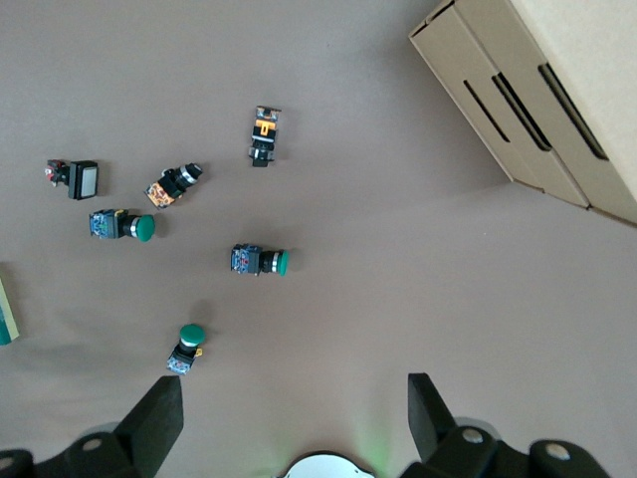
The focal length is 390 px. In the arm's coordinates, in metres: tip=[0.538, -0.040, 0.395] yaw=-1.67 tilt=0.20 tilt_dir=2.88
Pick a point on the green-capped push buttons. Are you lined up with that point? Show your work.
Green-capped push buttons: at (261, 261)
Spot straight below the gripper: (319, 195)
Gap right in the picture ≈ -0.084 m
Gap up in the picture ≈ -0.090 m
Picture right, in the arm's axes = (cos(yaw), sin(yaw)) = (cos(-1.67), sin(-1.67)) = (-0.099, -0.995)
Picture up, in the arm's axes = (-sin(yaw), cos(yaw)) = (0.995, -0.099)
Move = gap right * picture right + gap up * picture up = -0.084 * (-0.099, -0.995) + (-0.090) * (0.995, -0.099) = (-0.081, 0.092) m
Goal = tip + move = (0.538, -0.040) + (-0.081, 0.092) = (0.457, 0.052) m
Distance to move = sqrt((-0.081)^2 + 0.092^2) = 0.123 m
Lined up (within 0.02 m)? 0.123 >= 0.02, so no
